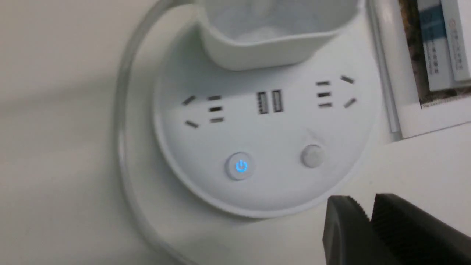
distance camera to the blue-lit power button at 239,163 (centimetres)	19
